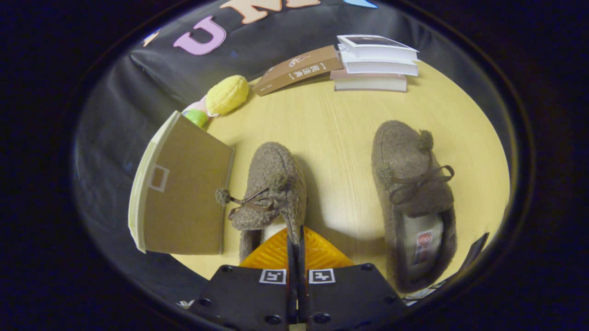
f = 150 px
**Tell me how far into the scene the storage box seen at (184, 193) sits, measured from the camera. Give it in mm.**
201 millimetres

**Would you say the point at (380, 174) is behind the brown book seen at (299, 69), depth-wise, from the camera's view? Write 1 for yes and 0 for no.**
0

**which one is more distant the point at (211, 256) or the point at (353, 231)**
the point at (211, 256)

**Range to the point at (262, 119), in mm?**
355 millimetres

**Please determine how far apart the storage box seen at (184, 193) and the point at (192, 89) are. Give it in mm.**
899 millimetres

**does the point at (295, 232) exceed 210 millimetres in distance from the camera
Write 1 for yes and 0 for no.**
0

